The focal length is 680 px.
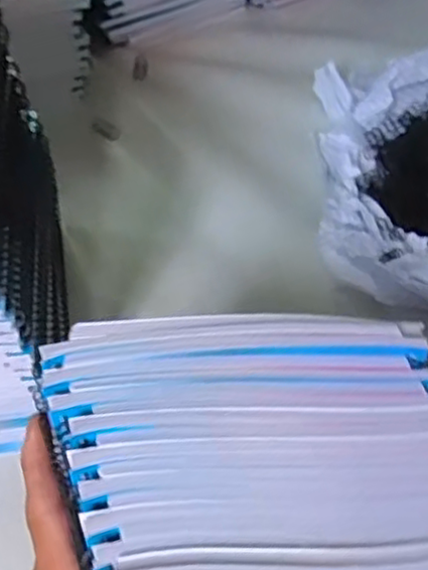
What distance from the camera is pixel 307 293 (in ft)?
1.755

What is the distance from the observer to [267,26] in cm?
80.2

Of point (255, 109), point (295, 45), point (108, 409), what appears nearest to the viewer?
point (108, 409)

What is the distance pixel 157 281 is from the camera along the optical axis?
541mm

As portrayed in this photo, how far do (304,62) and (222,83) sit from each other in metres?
0.094

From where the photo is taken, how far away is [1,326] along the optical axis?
13.98 inches

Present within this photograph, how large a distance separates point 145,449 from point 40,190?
281 millimetres

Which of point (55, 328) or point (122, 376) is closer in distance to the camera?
point (122, 376)

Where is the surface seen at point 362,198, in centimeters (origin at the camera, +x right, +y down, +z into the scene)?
(11.8, -6.7, 55.0)

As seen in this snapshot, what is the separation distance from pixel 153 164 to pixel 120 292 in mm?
150

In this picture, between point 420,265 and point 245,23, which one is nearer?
point 420,265

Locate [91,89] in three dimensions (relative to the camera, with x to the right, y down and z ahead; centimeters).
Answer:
(-11.9, -18.9, 69.2)

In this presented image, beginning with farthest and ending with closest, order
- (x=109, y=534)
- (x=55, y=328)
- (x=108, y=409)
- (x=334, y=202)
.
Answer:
(x=334, y=202)
(x=55, y=328)
(x=108, y=409)
(x=109, y=534)

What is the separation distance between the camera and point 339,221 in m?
0.543

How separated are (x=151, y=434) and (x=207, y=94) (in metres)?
0.519

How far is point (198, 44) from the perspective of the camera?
0.765m

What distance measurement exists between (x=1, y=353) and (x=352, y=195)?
0.308 meters

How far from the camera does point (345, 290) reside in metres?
0.540

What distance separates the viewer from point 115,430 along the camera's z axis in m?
0.251

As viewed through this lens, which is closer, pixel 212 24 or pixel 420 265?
pixel 420 265

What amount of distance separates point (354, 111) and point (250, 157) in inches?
3.90

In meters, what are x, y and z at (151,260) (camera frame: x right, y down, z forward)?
(-0.050, -0.019, 0.553)

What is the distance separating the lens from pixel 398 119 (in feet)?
1.938
